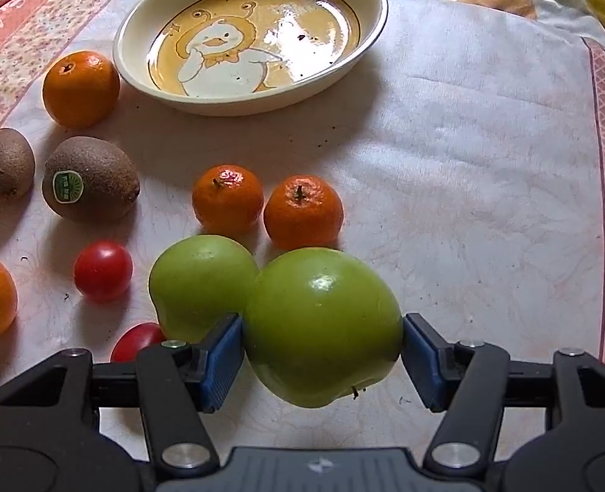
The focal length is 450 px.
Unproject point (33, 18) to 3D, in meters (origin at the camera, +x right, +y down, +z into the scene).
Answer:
(-0.308, -0.250, 0.406)

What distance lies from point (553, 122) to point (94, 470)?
12.21 inches

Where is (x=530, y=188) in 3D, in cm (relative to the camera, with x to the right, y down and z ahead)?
(13.3, -3.2, 24.4)

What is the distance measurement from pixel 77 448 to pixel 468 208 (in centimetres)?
22.9

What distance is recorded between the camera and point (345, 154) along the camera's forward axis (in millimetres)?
268

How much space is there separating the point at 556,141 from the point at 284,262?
0.220 metres

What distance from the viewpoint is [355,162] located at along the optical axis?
0.264 meters

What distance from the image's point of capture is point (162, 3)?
0.332 m

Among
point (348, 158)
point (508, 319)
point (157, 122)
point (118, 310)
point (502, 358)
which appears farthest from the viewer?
point (157, 122)

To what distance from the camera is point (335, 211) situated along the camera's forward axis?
0.731ft

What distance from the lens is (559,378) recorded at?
0.077 meters

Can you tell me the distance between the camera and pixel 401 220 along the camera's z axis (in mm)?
243

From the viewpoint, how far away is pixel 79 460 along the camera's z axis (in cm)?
5.4

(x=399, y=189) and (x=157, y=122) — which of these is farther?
(x=157, y=122)

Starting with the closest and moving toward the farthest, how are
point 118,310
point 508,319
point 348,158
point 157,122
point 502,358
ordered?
point 502,358
point 508,319
point 118,310
point 348,158
point 157,122

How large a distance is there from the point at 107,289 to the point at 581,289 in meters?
0.249

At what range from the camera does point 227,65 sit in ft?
1.009

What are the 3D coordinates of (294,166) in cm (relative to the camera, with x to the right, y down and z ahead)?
(-0.5, -4.7, 26.7)

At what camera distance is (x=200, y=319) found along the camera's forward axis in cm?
18.6

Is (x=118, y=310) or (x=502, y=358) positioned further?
(x=118, y=310)

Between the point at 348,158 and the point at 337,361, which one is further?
the point at 348,158

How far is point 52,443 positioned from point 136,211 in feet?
0.724
